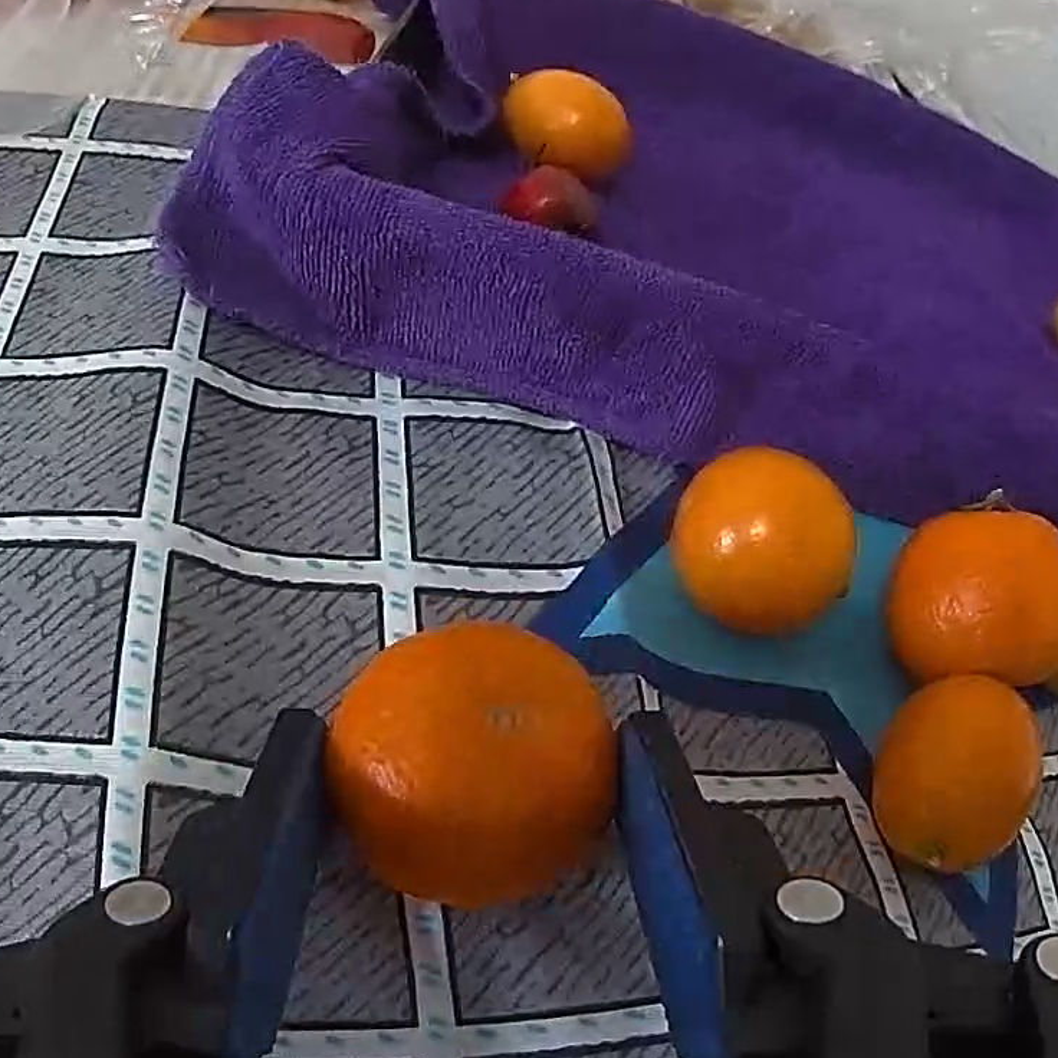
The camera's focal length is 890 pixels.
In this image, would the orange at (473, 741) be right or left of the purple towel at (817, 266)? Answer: left
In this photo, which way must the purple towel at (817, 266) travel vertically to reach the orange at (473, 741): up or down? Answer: down
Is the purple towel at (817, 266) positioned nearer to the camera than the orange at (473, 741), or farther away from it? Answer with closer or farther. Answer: farther
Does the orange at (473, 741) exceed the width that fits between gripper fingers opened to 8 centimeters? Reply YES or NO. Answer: NO.
